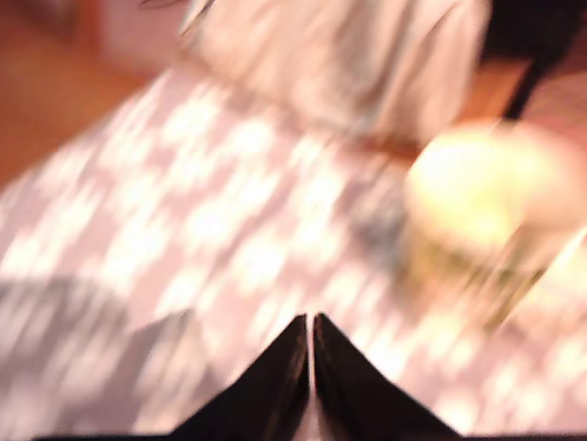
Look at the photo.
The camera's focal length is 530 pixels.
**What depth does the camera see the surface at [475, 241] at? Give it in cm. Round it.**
23

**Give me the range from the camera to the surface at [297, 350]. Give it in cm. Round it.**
11

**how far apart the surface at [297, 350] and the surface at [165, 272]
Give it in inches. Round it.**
8

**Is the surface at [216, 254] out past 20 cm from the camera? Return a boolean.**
True

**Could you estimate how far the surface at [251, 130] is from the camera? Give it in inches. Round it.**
15

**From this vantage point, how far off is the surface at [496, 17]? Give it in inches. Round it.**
15

